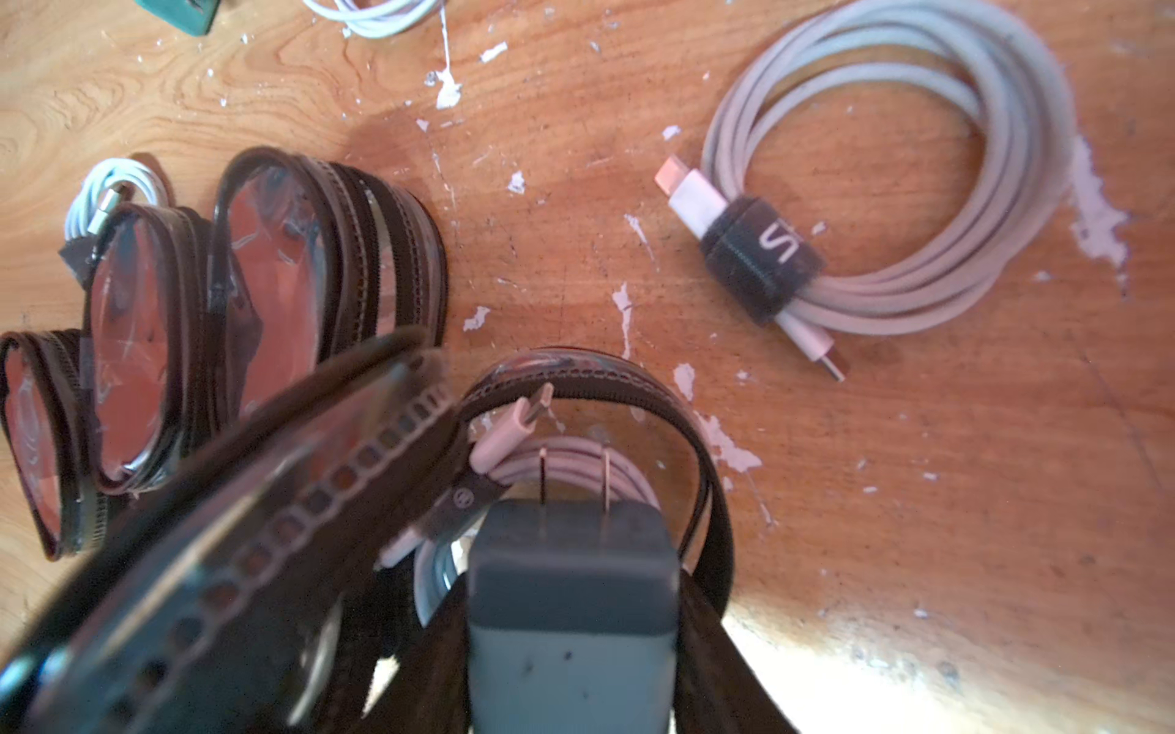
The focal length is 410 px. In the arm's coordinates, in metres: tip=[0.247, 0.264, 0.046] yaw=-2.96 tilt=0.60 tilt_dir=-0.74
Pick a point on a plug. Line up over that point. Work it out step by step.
Plug: pixel (571, 572)
Where the gripper would land: (577, 592)
Gap right in the picture ≈ 0.008 m
Gap up in the picture ≈ 0.016 m
Picture right, in the arm's axes = (cos(yaw), sin(yaw)) = (cos(-2.96), sin(-2.96)) = (-0.984, -0.181)
Picture up, in the arm's axes = (-sin(yaw), cos(yaw)) = (0.181, -0.984)
Move = gap right * picture right + gap up * picture up = 0.008 * (-0.984, -0.181) + 0.016 * (0.181, -0.984) = (-0.005, -0.017) m
Goal = tip + move = (0.247, 0.264) + (-0.005, -0.017) = (0.242, 0.247) m
Distance to move = sqrt((-0.005)^2 + (-0.017)^2) = 0.018 m
Lined up already (within 0.02 m)? 0.018 < 0.02, so yes
